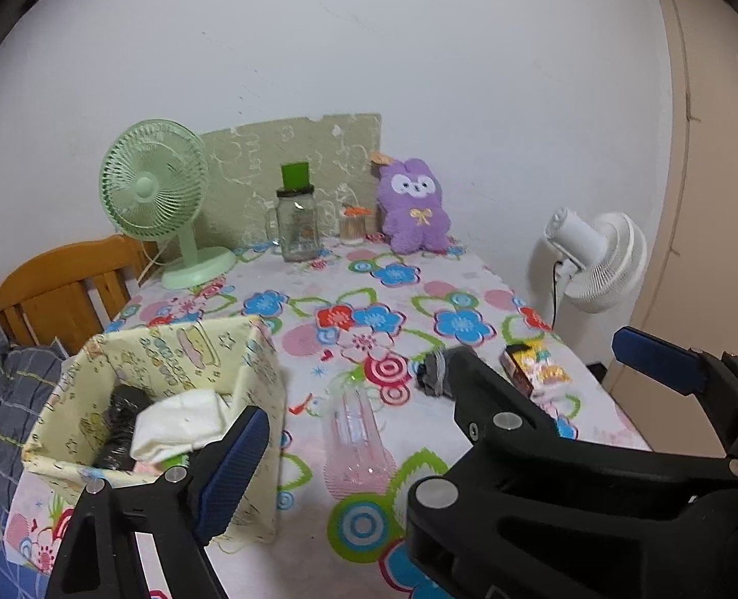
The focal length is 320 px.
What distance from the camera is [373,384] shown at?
311 millimetres

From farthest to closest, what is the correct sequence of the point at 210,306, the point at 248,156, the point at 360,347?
1. the point at 248,156
2. the point at 210,306
3. the point at 360,347

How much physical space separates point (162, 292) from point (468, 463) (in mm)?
632

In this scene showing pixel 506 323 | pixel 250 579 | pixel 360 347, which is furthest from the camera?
pixel 506 323

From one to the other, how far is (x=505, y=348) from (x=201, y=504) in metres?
0.321

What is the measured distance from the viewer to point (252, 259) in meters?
0.625

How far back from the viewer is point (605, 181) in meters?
0.743

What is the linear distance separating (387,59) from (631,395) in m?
1.487

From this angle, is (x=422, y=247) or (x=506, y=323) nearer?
(x=506, y=323)

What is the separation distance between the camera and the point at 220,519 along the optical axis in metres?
0.064

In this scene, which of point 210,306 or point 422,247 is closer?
point 210,306

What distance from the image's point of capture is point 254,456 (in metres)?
0.093

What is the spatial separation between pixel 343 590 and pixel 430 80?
0.826 meters

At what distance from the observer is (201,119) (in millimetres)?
543

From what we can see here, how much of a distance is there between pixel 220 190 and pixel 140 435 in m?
0.592

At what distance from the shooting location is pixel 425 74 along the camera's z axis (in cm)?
57.0

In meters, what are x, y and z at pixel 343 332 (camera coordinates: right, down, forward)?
(-0.032, 0.041, 0.390)

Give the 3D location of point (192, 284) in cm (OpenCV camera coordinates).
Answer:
(-33.5, -3.5, 53.7)

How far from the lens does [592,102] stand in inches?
24.18

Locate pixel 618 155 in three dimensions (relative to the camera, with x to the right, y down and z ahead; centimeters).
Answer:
(78.8, -48.7, 70.0)

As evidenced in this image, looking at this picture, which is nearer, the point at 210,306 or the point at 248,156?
the point at 210,306

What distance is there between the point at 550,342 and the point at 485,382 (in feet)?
1.097

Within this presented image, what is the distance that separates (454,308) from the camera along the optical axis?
43.1cm
